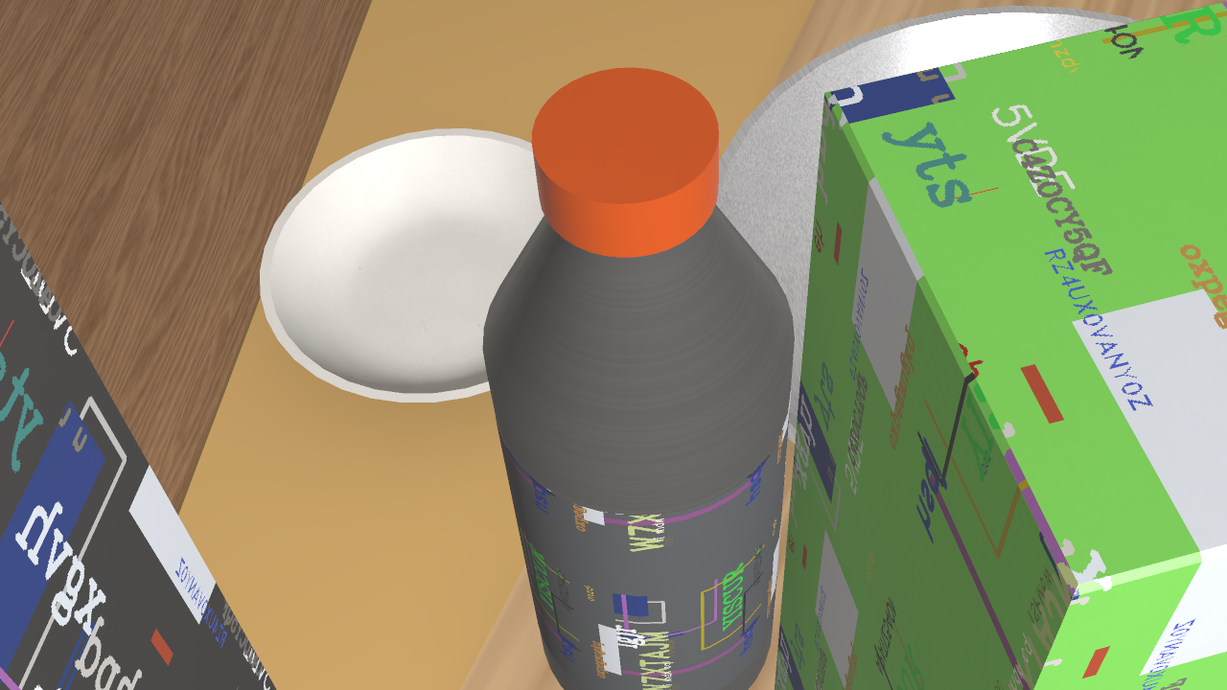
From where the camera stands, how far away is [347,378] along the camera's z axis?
0.420m

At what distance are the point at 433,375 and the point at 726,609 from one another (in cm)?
13.9

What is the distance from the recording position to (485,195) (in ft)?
1.537

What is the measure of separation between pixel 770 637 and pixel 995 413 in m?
0.220

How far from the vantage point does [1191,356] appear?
16.8cm

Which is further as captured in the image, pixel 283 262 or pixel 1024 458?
pixel 283 262

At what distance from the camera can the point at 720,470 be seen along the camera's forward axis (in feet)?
0.914

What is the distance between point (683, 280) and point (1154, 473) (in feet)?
0.354

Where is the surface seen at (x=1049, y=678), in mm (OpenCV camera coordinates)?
(49, 37, 170)

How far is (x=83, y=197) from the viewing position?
136.9 cm

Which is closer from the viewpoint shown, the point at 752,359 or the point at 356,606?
the point at 752,359

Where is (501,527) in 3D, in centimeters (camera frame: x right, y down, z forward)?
(-3.0, 4.9, 40.8)

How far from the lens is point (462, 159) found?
469 mm

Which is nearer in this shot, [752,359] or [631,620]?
[752,359]

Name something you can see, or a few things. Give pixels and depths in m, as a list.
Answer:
- bowl [401, 262]: 0.459 m

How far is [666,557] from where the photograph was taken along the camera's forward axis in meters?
0.298

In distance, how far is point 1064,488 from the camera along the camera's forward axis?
0.159 metres

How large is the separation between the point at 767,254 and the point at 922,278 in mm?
250
